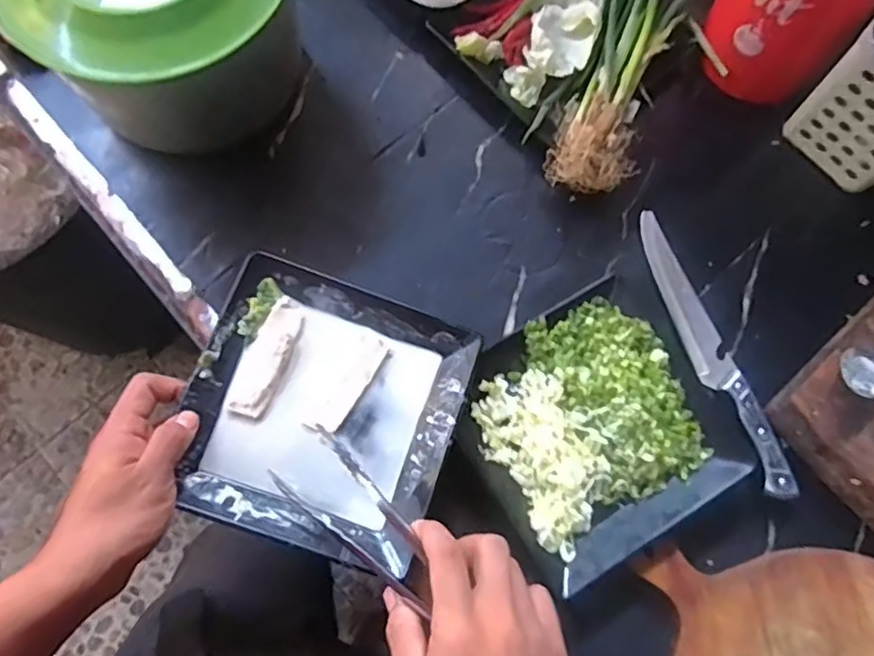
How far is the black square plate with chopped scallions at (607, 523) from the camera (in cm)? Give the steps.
Edges: (519, 330), (655, 540)
Real size ≈ 20.7 cm
Size in the image = √((655 − 519)² + (540 − 330)²) = 250 px
Focal length ≈ 630 px
Depth = focal length × real size ÷ size in the image = 630 × 20.7 ÷ 250 = 52.2 cm
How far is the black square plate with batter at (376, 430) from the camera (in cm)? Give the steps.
Edges: (360, 288), (274, 539)
Real size ≈ 20.1 cm
Size in the image = √((360 − 274)² + (539 − 288)²) = 265 px
Depth = focal length × real size ÷ size in the image = 630 × 20.1 ÷ 265 = 47.8 cm
